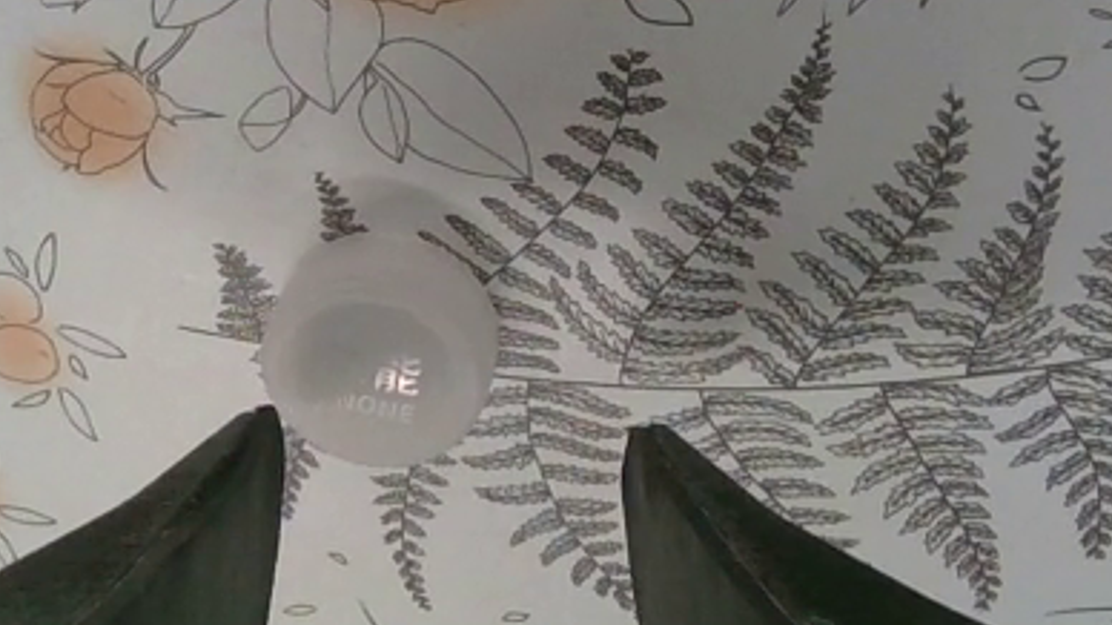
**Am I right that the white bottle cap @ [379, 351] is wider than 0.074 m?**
No

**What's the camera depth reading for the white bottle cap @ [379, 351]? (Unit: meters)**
Depth: 0.155 m.

